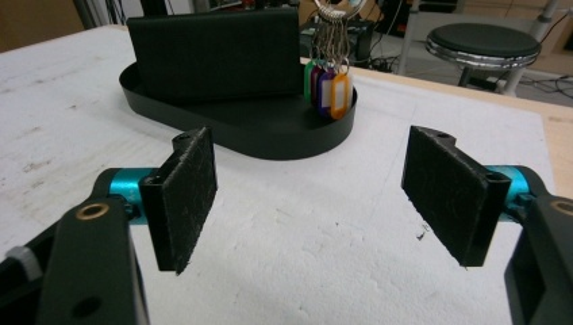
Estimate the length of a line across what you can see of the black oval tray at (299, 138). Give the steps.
Real span ≈ 24.9 cm
Edge pixels: (128, 102), (351, 129)
Span in the image = √((351 - 128)² + (129 - 102)²) = 225 px
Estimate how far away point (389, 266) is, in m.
0.185
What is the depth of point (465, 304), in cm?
16.5
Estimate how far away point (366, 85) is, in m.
0.385
